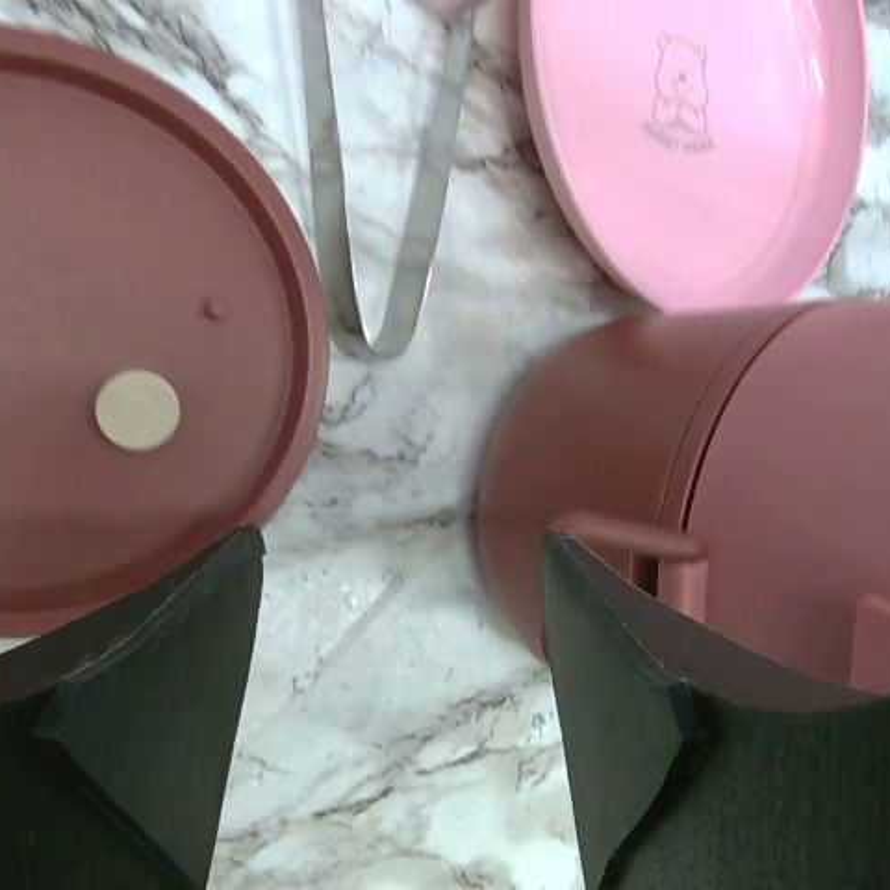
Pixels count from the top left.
### Does the maroon lid at (52, 230) lie to the left of the gripper?
A: No
B: Yes
B: Yes

### Which direction, right or left, takes the gripper farther from the pink plate at (699, 125)?
A: right
B: left
B: left

### Does moving the pink plate at (699, 125) to where the maroon lid at (52, 230) is mean moving it farther from the camera or closer to the camera?
A: closer
B: farther
A: closer

